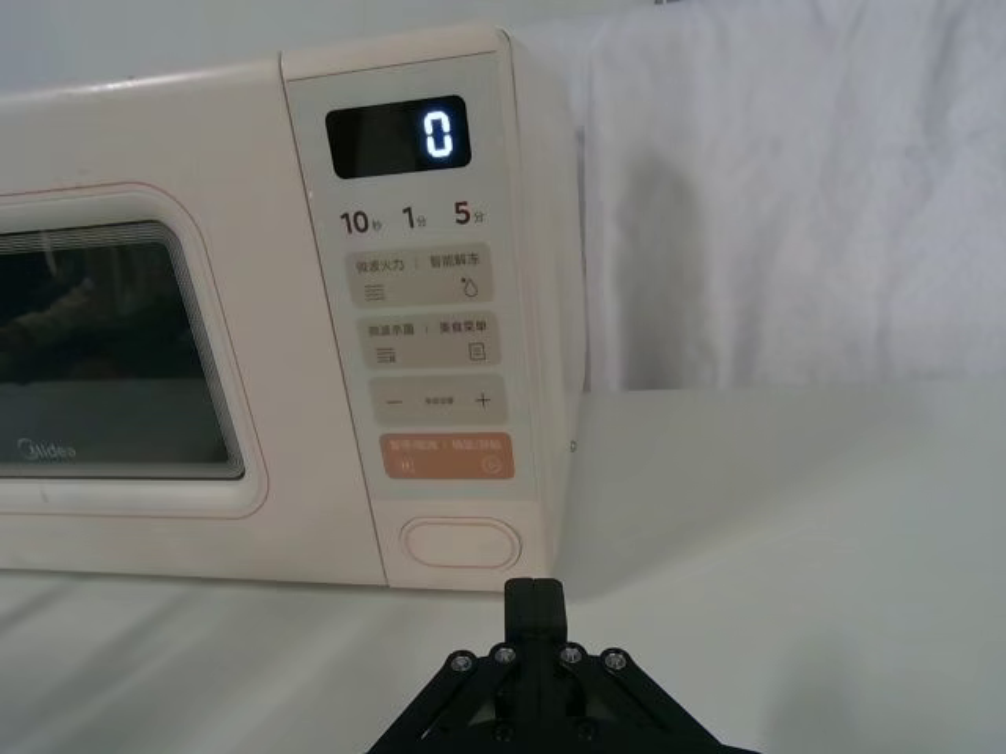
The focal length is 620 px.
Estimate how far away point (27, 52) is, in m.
0.705
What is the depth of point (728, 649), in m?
0.268
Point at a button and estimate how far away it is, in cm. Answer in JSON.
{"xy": [459, 542], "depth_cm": 28.8}
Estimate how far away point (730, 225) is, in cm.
54.4
